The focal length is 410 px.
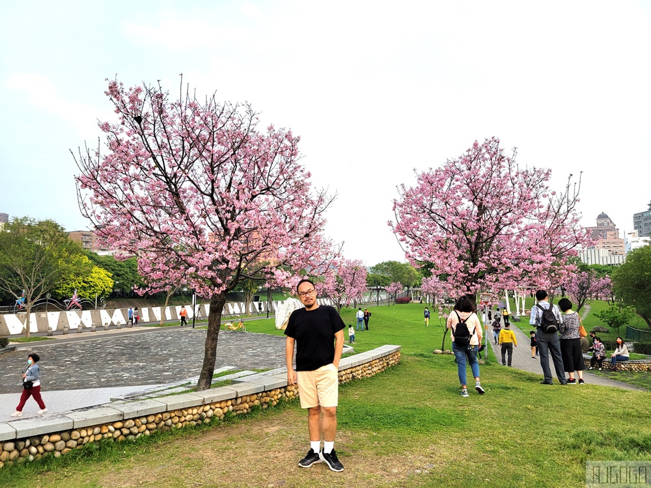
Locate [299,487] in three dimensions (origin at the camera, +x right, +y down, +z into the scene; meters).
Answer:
(-0.27, 2.56, 4.32)

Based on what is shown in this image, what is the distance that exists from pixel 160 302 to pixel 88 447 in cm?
6729

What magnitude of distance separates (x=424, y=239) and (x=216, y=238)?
8243mm

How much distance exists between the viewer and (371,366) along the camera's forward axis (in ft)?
37.8

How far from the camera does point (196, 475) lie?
4809 millimetres

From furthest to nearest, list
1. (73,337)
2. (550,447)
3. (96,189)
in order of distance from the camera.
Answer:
(73,337) > (96,189) > (550,447)

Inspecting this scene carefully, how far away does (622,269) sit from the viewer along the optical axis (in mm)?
37688

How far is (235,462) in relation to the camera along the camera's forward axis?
518cm

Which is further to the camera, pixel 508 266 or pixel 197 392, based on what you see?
pixel 508 266

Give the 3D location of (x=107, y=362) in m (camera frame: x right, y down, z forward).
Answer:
(-9.49, 5.14, 17.92)

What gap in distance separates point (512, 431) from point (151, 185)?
848 centimetres

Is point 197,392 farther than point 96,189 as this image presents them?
No

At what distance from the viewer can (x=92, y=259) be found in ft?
195

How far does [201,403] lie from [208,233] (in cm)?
429

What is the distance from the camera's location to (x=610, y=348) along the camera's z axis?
28.9 meters

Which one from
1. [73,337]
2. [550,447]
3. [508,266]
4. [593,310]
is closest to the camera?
[550,447]

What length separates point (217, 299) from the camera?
9742 mm

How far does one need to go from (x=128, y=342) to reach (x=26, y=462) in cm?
2198

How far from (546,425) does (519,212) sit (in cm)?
956

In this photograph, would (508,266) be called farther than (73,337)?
No

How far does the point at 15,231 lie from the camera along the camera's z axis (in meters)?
28.7

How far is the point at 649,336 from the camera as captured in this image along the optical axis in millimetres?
30766

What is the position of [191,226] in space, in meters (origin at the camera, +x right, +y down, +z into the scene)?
(-3.04, -0.41, 9.37)
